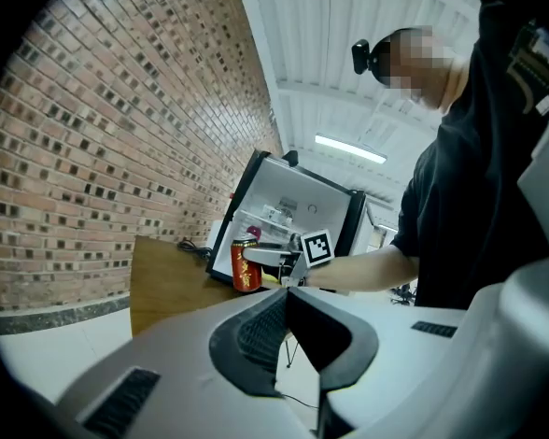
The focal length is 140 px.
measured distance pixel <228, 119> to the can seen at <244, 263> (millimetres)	1341
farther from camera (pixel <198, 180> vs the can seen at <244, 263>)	pixel <198, 180>
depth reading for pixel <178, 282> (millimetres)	357
